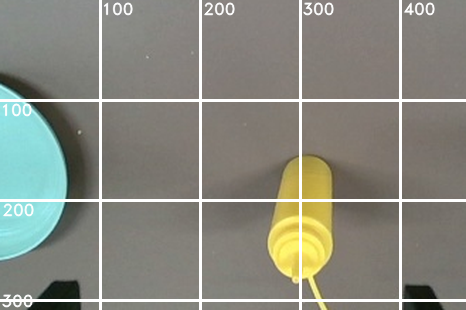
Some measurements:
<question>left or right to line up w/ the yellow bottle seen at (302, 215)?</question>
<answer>right</answer>
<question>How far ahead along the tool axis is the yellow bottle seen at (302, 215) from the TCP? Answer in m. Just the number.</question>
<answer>0.235</answer>
